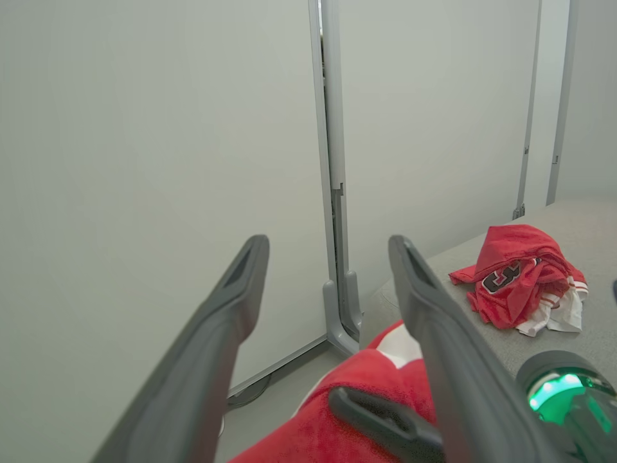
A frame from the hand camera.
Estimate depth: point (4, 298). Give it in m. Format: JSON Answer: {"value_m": 0.507}
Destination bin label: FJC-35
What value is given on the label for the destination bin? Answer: The destination bin label is FJC-35.
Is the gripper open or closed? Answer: The gripper is open, with a clear gap between its two fingers.
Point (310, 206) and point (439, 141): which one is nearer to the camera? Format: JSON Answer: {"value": "point (310, 206)"}
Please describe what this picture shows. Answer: The picture shows two dark grey gripper fingers above red and white fabric, with another crumpled red and white garment on a pale grey surface and pale panels behind.
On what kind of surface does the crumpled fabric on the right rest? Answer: It rests on a plain, pale grey surface.
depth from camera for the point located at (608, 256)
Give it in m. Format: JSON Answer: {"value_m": 0.561}
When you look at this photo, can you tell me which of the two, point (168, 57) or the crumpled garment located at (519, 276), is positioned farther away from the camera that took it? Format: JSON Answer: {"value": "point (168, 57)"}
